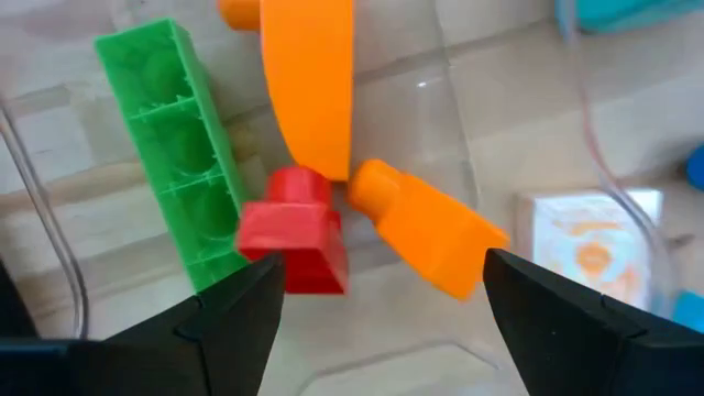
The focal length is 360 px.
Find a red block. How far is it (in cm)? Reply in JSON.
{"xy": [294, 233], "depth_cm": 13.2}
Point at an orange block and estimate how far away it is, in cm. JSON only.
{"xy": [427, 229], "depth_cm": 15.1}
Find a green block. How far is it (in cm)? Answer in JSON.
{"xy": [175, 143], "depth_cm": 15.4}
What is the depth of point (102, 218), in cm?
19.1
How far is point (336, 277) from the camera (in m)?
0.148
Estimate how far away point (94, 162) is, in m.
0.185
